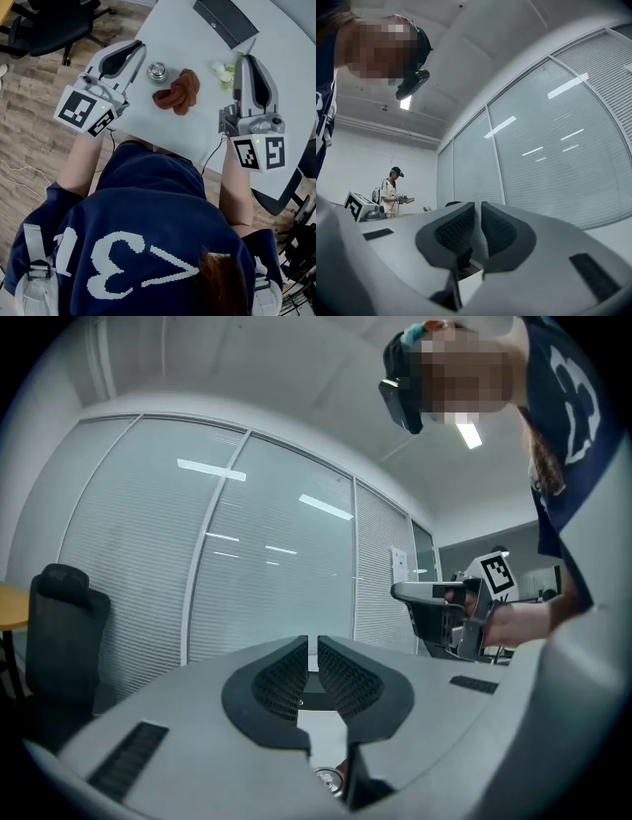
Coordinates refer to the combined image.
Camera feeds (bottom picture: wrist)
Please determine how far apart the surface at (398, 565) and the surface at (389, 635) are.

0.741 m.

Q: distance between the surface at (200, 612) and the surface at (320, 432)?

2.047 m.

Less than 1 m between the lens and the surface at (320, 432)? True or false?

False.

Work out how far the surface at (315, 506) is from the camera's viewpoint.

1.129 m.

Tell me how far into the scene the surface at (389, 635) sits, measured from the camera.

1.269 m.

